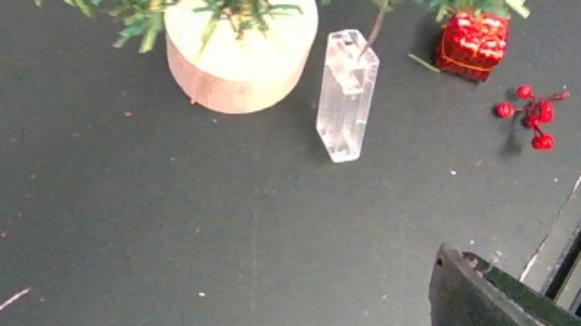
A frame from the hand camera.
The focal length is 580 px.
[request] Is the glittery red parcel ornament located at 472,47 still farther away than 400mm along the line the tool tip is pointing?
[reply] no
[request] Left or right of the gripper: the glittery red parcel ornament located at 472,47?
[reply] The answer is right.
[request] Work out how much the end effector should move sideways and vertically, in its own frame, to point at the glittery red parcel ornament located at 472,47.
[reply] You'd move 166mm to the right and 69mm down.
